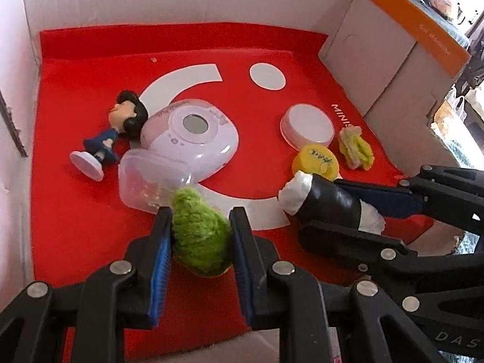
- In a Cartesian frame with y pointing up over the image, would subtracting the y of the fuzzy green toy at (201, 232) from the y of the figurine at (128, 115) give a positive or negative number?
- positive
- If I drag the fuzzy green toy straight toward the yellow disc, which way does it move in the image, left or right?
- right
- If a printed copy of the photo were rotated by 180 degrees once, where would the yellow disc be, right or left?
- left
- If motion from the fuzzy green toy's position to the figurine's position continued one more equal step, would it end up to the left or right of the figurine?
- left
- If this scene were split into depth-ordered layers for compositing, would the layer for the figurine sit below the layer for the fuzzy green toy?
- yes
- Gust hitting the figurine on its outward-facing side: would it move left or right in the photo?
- right
